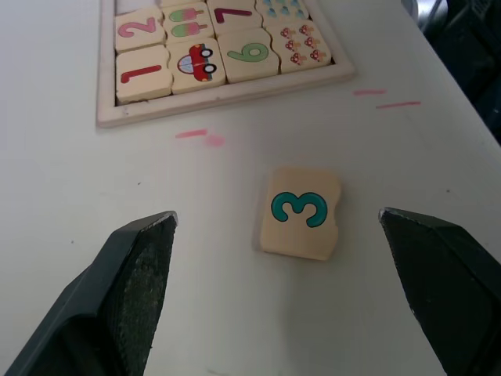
**Tell me if the number tile at (300, 229) would slide into a 4.4 centimetres opening without touching the sides. True or false?**
True.

**Depth estimate for the puzzle board at (176, 56), please. Tell me briefly.**
Roughly 16.4 centimetres.

**How far do you reckon the number tile at (300, 229) is from the puzzle board at (176, 56)? Tell me briefly.**
~11.4 centimetres

**What depth would a depth sensor at the camera report for the number tile at (300, 229)? Tell me briefly.**
It's roughly 11.7 centimetres from the lens.

